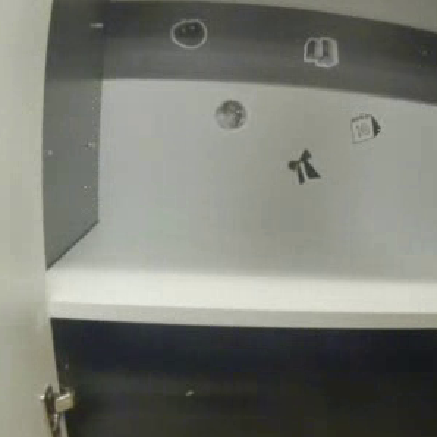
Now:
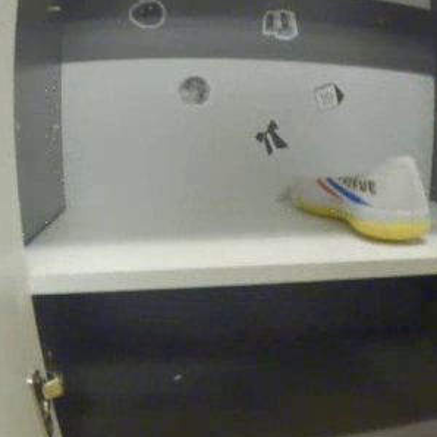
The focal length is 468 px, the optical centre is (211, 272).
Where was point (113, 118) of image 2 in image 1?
[150, 138]
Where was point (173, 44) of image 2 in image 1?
[213, 66]
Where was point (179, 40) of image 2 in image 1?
[219, 62]
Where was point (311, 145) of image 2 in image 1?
[343, 178]
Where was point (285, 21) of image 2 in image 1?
[326, 48]
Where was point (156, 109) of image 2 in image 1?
[192, 131]
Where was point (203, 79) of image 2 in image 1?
[240, 104]
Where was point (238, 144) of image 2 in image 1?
[270, 172]
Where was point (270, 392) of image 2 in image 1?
[275, 417]
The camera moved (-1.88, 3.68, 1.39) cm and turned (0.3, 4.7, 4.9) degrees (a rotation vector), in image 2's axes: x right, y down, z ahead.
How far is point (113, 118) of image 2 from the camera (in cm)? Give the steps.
Same point in image 1: (150, 138)
Lens distortion: too large to triangulate
Estimated depth: about 53.8 cm
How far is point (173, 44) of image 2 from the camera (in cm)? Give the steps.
Same point in image 1: (213, 66)
Lens distortion: too large to triangulate
Estimated depth: about 51.1 cm
